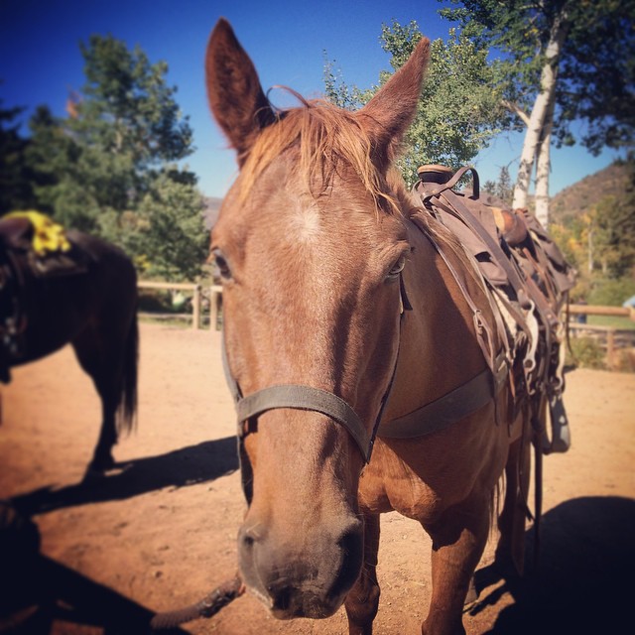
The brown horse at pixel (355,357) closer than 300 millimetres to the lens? No.
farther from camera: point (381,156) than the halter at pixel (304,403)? Yes.
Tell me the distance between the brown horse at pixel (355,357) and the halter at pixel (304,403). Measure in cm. ~10.5 centimetres.
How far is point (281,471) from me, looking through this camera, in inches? ~20.1 inches.
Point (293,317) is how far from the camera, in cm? ~54.9 centimetres.
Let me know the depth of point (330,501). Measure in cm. ~50.8 centimetres.
